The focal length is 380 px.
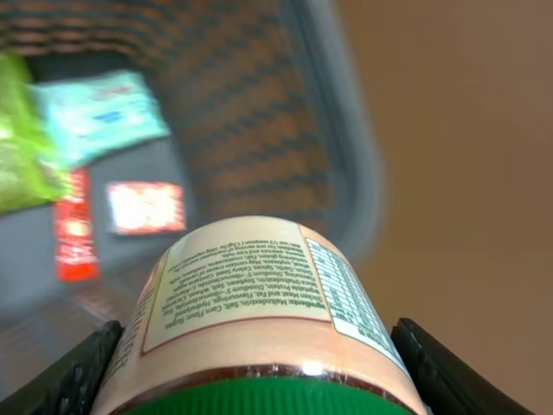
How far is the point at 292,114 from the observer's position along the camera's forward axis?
32.8cm

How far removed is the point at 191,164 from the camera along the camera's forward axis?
44.4 centimetres

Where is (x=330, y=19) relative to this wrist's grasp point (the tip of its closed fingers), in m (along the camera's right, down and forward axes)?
(0.045, -0.180, 0.195)

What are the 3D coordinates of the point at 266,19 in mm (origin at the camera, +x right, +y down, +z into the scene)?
(-8, -156, 308)

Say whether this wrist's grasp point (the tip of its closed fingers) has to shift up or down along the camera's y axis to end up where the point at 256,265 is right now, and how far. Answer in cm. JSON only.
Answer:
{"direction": "up", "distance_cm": 2.1}

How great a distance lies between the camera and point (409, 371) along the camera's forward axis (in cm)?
7.5

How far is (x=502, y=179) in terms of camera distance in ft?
1.55

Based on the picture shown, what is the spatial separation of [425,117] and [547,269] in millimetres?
245

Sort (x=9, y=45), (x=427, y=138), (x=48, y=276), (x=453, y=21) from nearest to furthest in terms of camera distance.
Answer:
1. (x=9, y=45)
2. (x=48, y=276)
3. (x=453, y=21)
4. (x=427, y=138)

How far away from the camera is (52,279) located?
35.7 centimetres

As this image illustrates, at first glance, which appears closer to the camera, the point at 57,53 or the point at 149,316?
the point at 149,316

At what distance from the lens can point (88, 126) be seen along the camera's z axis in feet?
1.23

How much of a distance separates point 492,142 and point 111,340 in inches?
19.73

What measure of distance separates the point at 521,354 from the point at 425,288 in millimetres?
152

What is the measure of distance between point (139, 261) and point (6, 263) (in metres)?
0.12

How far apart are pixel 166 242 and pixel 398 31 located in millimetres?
401

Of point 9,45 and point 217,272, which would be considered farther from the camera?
point 9,45

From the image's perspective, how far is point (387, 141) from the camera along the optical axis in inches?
22.36

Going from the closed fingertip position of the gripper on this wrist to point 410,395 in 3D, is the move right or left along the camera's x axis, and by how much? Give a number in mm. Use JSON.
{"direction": "right", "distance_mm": 27}

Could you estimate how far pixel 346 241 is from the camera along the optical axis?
0.940 ft

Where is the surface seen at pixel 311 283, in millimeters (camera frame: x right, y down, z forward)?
(7, 16, 79)

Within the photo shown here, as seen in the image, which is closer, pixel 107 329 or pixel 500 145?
pixel 107 329

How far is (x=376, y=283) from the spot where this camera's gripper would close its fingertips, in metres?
0.63

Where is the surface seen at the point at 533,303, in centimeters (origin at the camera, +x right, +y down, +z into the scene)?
(34.1, 12.8, 50.0)

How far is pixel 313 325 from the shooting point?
6.8cm

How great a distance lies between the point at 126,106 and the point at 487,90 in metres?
0.42

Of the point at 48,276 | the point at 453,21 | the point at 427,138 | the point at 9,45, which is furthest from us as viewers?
the point at 427,138
